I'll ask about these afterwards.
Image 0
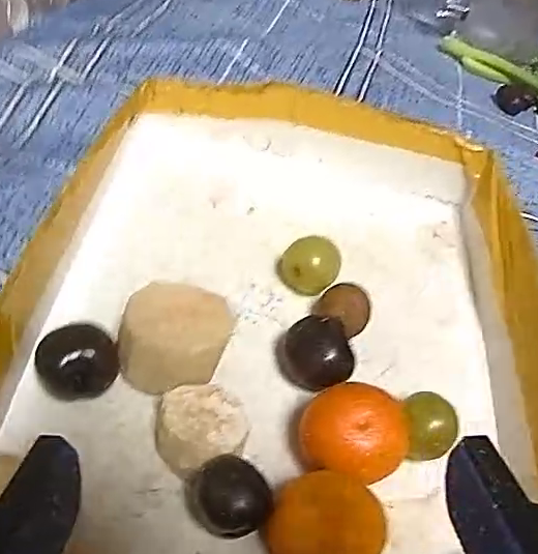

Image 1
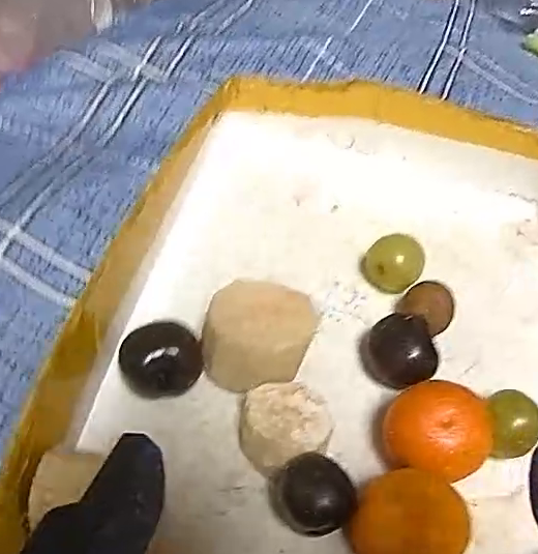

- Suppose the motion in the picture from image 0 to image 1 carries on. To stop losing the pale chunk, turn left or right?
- Right
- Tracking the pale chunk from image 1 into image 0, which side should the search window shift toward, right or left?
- Left
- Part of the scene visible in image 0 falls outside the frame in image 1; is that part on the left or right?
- Right
